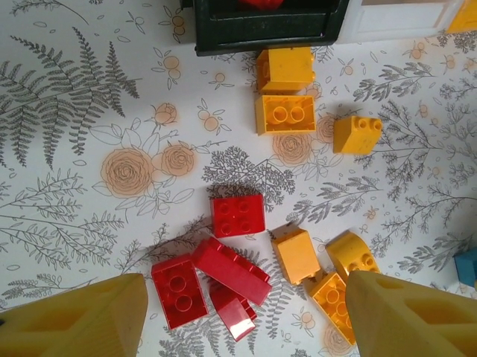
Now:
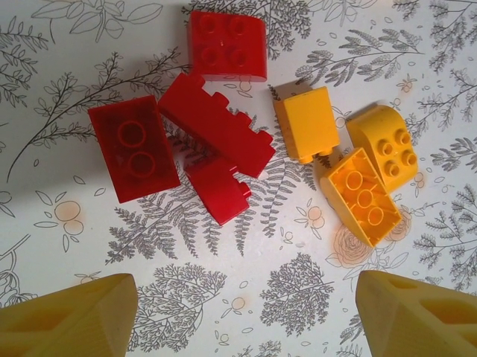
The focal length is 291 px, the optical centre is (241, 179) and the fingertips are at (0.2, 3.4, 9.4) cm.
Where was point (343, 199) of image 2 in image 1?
[326, 309]
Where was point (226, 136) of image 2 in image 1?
[238, 281]
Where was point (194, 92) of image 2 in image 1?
[216, 256]
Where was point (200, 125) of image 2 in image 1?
[221, 276]
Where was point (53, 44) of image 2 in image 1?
[127, 223]
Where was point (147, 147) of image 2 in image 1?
[187, 291]
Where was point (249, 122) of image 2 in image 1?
[253, 268]
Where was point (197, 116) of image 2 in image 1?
[219, 271]
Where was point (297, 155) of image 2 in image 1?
[289, 280]
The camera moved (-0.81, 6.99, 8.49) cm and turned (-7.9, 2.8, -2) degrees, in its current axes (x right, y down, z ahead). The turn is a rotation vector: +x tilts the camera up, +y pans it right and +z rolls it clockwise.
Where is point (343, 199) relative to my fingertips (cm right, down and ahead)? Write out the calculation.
Same point in image 1: (326, 309)
Lens distortion: small
Corrected for the turn = (326, 309) rotated by (7.9, -2.8, 2) degrees = (303, 265)
Parallax in y = 265 − 199 = 66 px
Pixels from centre = 265 − 179 = 86 px
Depth = (focal length × move down − pixels from centre × move ahead) ÷ parallax = (291 × 6.99 − 86 × 8.49) ÷ 66 = (2034.09 − 730.14) ÷ 66 = 1303.95 ÷ 66 = 19.8 cm
Right of the camera = (x − centre x) × depth ÷ focal length = (343 − 241) × 19.8 ÷ 291 = 6.9 cm
Down from the camera = (y − centre y) × depth ÷ focal length = (199 − 179) × 19.8 ÷ 291 = 1.4 cm
From the fingertips = (right, down, depth) − fingertips = (6.9, 1.4, 19.8) − (0.2, 3.4, 9.4) = (6.7, -2.0, 10.4) cm
Between the fingers? no
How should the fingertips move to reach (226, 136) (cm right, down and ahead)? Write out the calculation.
Same point in image 1: (238, 281)
Lens distortion: small
Corrected for the turn = (238, 281) rotated by (7.9, -2.8, 2) degrees = (221, 238)
Parallax in y = 238 − 136 = 102 px
Pixels from centre = 238 − 179 = 59 px
Depth = (focal length × move down − pixels from centre × move ahead) ÷ parallax = (291 × 6.99 − 59 × 8.49) ÷ 102 = (2034.09 − 500.91) ÷ 102 = 1533.18 ÷ 102 = 15.0 cm
Right of the camera = (x − centre x) × depth ÷ focal length = (226 − 241) × 15.0 ÷ 291 = -0.8 cm
Down from the camera = (y − centre y) × depth ÷ focal length = (136 − 179) × 15.0 ÷ 291 = -2.2 cm
From the fingertips = (right, down, depth) − fingertips = (-0.8, -2.2, 15.0) − (0.2, 3.4, 9.4) = (-1.0, -5.6, 5.6) cm
Between the fingers? no
